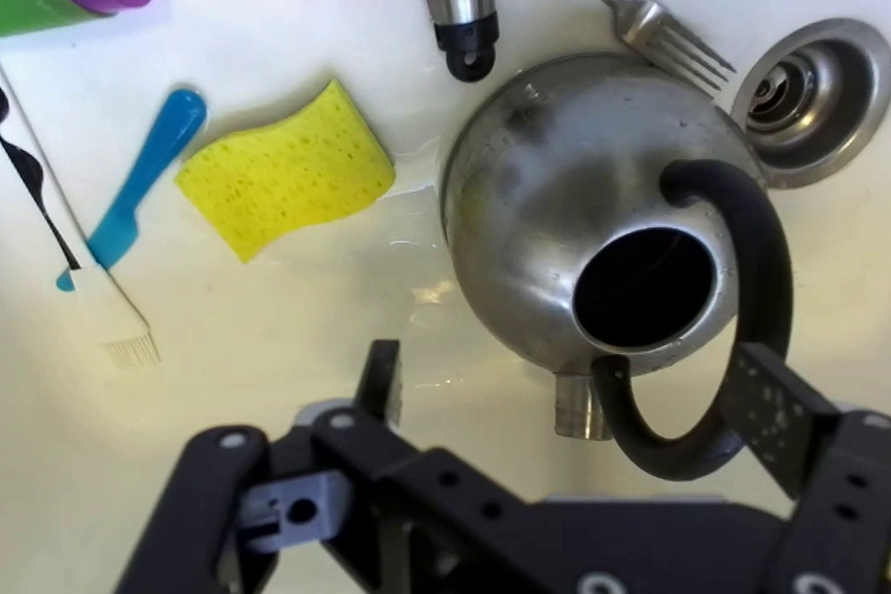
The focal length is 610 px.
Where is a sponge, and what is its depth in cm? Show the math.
Location: (287, 176)
Edge pixels: (206, 218), (371, 132)
Span in the image = sqrt((371 - 206)^2 + (218 - 132)^2) = 186 px
Real span: about 12.0 cm
Depth = focal length * real span / span in the image = 610 * 12.0 / 186 = 39.4 cm
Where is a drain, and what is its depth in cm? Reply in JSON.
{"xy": [815, 91], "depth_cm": 41.5}
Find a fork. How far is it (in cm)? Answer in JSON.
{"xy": [650, 30], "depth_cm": 34.5}
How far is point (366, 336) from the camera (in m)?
0.463
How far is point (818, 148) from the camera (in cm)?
42.7
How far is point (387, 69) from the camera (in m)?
0.360
